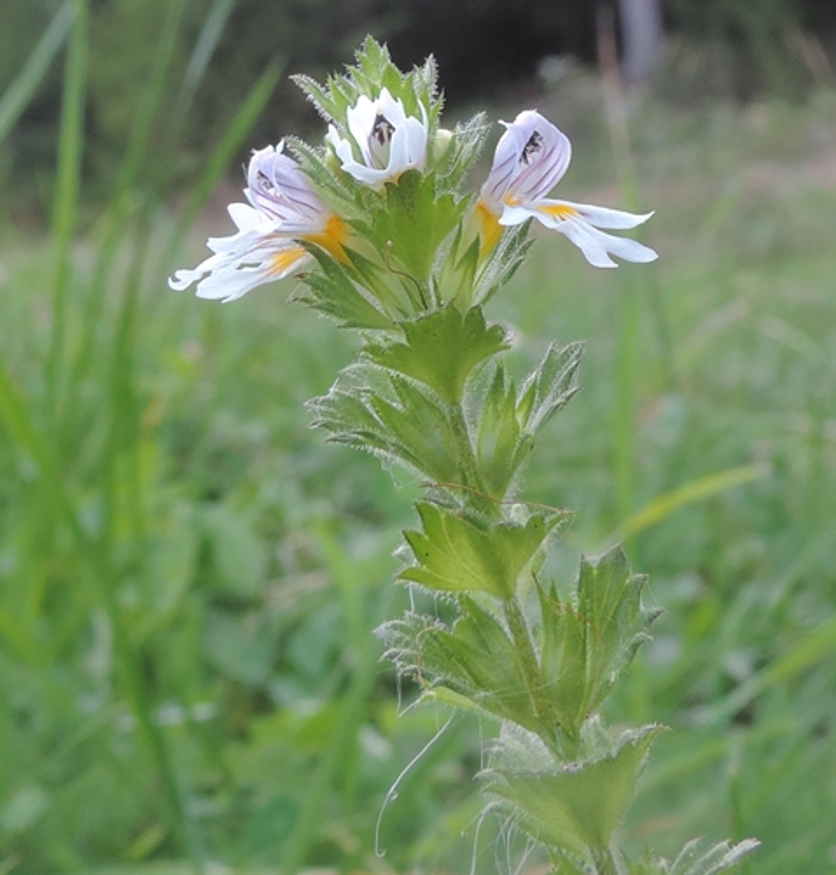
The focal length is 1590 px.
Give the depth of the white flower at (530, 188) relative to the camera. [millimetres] roughly 87 millimetres
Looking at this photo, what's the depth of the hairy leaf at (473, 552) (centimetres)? roughly 8.0 centimetres
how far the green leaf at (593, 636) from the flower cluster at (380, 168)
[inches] roughly 1.1 inches
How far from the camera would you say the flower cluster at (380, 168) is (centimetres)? roughly 8.3 centimetres
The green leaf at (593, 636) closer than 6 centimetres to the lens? no
